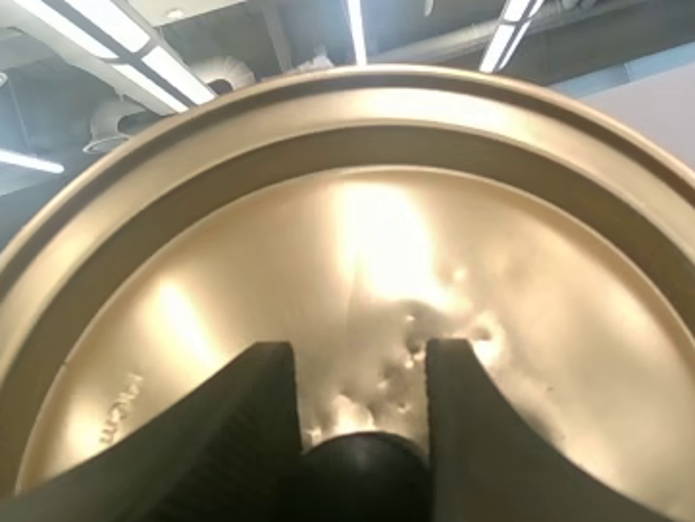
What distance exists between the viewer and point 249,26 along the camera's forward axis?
14.312 ft

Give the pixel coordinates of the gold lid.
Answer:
(592, 328)

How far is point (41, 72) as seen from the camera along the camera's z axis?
172.86 inches

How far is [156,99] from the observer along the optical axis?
4.01 metres

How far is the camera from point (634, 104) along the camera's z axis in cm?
46.6

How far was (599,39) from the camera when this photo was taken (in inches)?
187.98

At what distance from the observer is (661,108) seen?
1.530 ft

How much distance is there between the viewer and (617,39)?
15.642 feet

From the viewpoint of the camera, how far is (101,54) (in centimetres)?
319.3
